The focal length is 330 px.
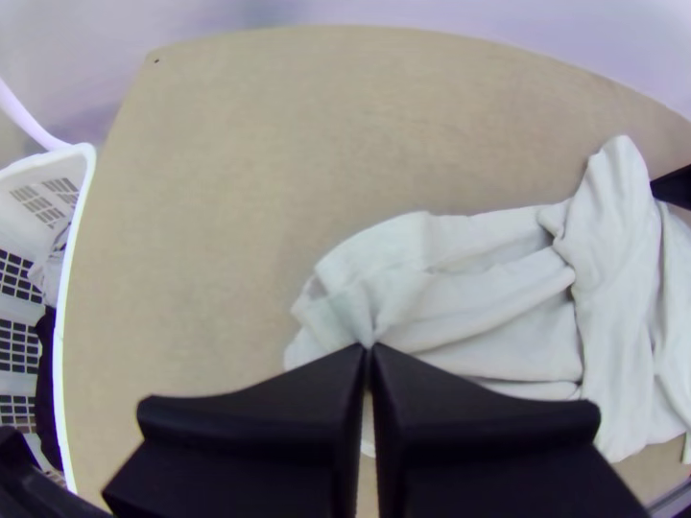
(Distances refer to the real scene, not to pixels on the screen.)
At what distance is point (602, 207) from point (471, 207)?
0.12m

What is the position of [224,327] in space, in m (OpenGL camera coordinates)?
(-0.089, -0.049, -0.227)

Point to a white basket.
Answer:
(10,308)

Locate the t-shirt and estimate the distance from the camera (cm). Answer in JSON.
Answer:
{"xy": [495, 298], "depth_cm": 20.1}

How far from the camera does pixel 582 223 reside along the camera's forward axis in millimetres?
211

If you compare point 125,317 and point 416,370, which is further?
point 125,317

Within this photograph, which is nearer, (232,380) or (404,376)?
(404,376)

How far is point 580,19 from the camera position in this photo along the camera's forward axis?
11.18 inches

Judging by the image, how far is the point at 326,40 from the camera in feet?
0.99

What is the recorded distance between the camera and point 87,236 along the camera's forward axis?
251 millimetres

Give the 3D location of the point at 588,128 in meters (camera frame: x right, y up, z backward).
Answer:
(0.264, 0.147, -0.270)

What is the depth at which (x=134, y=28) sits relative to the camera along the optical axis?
321mm

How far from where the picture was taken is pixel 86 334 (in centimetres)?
22.6

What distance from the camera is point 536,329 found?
204 millimetres

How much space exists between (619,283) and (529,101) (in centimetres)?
20.3

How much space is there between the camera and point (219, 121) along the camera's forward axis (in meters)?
0.28

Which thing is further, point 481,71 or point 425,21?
point 425,21

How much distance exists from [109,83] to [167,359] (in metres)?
0.51

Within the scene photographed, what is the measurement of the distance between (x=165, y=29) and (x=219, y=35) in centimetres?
13.0
